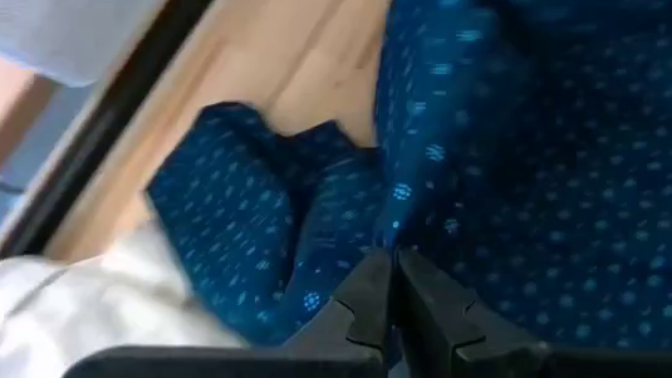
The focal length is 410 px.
Query: Quick one: depth of the surface at (x=314, y=15) in centimetres? Just the number.
Result: 32.0
Query: What's the depth of the surface at (x=584, y=248) in this frame in centimetres? Just the number.
Result: 20.9
Query: Quick check: how far is the surface at (x=314, y=15) from the surface at (x=596, y=14) in centimetres? Just the number.
Result: 19.5
Query: Which is the more faraway one, the surface at (x=390, y=273) or the surface at (x=596, y=14)?
Result: surface at (x=596, y=14)
